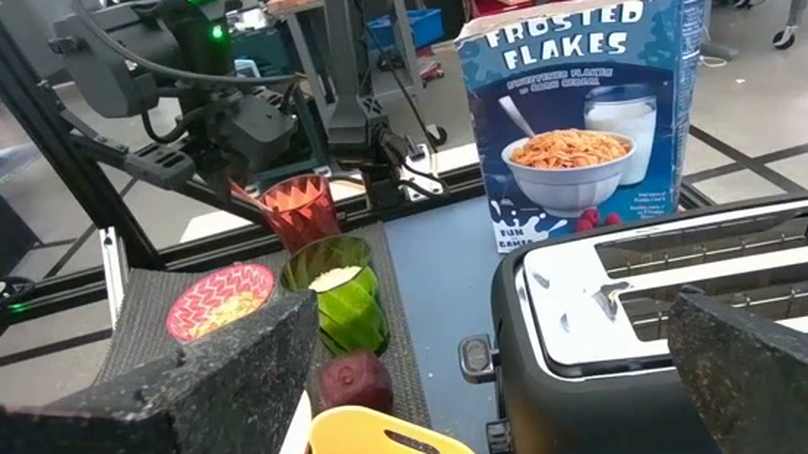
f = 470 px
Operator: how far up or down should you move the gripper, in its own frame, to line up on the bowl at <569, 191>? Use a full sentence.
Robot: The up/down offset of the bowl at <569, 191> from the tool axis, in gripper coordinates, is 8.2 cm down.
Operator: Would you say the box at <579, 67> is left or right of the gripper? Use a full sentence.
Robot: In the photo, the box at <579, 67> is found to the right of the gripper.
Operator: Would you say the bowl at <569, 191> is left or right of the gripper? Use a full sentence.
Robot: In the photo, the bowl at <569, 191> is found to the right of the gripper.
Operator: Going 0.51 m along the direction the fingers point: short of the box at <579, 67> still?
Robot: No
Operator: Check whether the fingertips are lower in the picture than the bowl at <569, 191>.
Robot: Yes.
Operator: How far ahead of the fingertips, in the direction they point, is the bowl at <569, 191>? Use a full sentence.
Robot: Ignoring sideways offset, the bowl at <569, 191> is ahead of the fingertips along the tool axis by 37.5 cm.
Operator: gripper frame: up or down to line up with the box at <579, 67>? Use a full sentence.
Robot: In the end effector's frame, pointing straight at the box at <579, 67> requires the gripper to move up.
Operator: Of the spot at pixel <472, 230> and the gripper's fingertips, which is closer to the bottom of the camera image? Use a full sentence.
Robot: The gripper's fingertips are closer to the bottom edge than the spot at pixel <472, 230>.
